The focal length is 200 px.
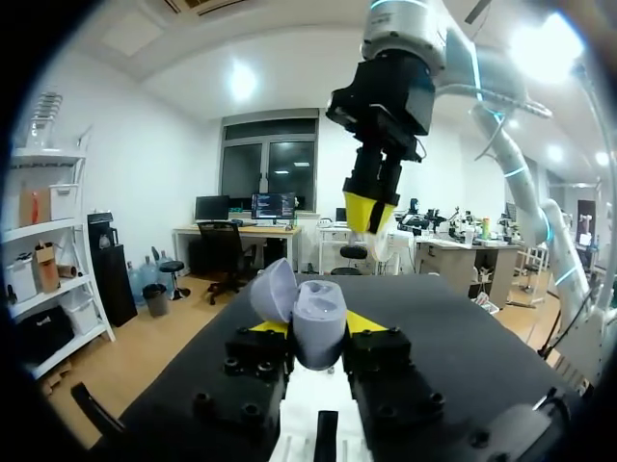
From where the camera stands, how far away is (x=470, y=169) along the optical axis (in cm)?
238.2

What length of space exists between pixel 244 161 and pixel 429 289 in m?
3.273

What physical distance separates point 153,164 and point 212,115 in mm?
1320

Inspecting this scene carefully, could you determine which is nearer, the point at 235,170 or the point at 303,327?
the point at 303,327

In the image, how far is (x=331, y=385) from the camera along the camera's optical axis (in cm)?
22.3

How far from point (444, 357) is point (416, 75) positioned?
0.402 meters

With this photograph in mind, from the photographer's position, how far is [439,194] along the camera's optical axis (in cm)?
254.8

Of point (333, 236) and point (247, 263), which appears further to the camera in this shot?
point (333, 236)

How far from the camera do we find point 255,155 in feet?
9.955

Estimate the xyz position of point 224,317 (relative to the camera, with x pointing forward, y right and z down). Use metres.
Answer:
(0.399, -0.212, 0.186)

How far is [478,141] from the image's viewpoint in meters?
2.273

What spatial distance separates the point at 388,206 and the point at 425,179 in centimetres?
290.6

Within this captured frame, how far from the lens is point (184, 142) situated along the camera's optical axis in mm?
2230

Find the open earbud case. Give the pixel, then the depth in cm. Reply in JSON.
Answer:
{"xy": [321, 332], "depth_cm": 8.3}

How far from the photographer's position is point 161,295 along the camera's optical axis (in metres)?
1.420

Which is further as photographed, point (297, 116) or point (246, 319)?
point (297, 116)

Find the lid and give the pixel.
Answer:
[274, 289]

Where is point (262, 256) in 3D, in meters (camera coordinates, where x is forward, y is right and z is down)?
(2.429, -0.676, 0.260)

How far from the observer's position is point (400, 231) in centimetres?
123.3
